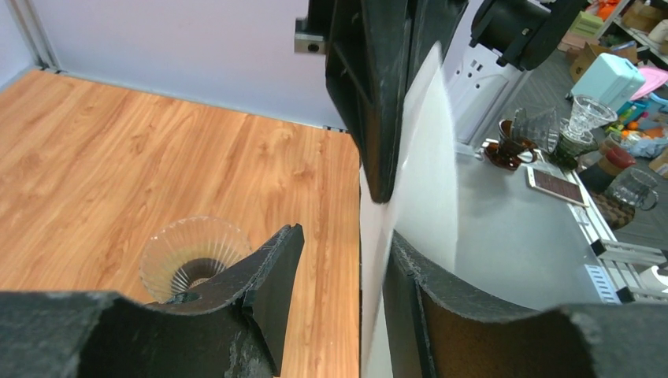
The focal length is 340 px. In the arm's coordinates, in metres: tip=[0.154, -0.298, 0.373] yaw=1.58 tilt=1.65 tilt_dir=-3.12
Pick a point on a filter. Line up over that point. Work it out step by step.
Filter: pixel (425, 158)
Where the gripper would land: below the picture
Error right in the picture ~ 0.024 m
Error up in the picture ~ 0.003 m
Picture right, in the arm's axes = (cos(yaw), sin(yaw)) = (cos(1.58), sin(1.58)) = (-0.009, 1.000)
Picture up, in the arm's axes = (-sin(yaw), cos(yaw)) = (-1.000, -0.009)
Move = error right * picture right + error up * picture up = 0.024 * (-0.009, 1.000) + 0.003 * (-1.000, -0.009) = (-0.003, 0.024) m
New position = tip + move = (0.154, -0.298) + (-0.003, 0.024) = (0.151, -0.274) m
Distance to move = sqrt((-0.003)**2 + 0.024**2) = 0.024 m
Lined up already (within 0.02 m)? 0.024 >= 0.02, so no
